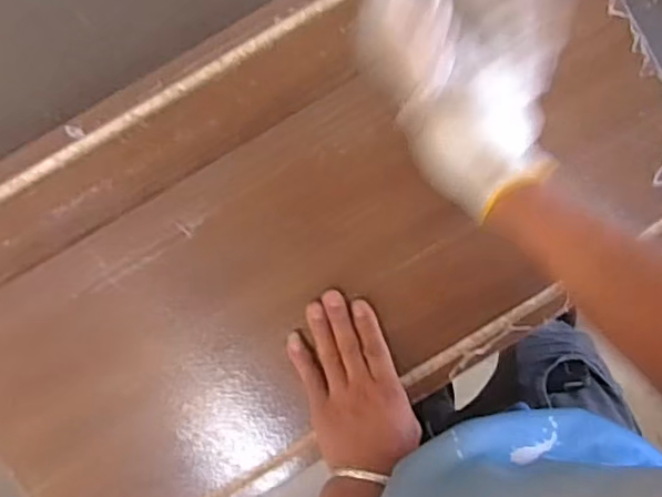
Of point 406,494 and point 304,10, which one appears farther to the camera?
point 304,10

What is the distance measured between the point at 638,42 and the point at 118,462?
0.60 m

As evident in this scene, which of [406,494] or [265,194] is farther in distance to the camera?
[265,194]

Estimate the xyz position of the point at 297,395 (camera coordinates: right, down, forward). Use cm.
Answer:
(-2.5, 13.8, 64.1)

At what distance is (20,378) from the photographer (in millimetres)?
649

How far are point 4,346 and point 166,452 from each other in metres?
0.17

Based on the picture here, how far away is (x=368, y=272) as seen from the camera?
603 mm

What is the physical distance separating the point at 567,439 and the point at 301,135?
35.4 cm

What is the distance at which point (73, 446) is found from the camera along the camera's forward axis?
0.65 meters

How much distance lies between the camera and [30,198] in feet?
2.17

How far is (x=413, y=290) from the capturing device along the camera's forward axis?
1.960 ft

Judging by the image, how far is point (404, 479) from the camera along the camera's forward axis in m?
0.49

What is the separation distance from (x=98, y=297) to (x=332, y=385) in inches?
8.59

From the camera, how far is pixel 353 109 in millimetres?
588

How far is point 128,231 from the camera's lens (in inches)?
25.02

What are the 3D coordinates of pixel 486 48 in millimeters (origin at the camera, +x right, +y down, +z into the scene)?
(133, -170, 539)

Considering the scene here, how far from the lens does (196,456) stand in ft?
2.13

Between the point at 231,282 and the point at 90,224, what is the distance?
12.9cm

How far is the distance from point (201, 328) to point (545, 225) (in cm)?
32.9

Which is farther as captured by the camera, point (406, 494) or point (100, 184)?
point (100, 184)

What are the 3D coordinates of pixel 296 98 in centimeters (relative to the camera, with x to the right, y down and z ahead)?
(-2.5, -13.4, 60.8)
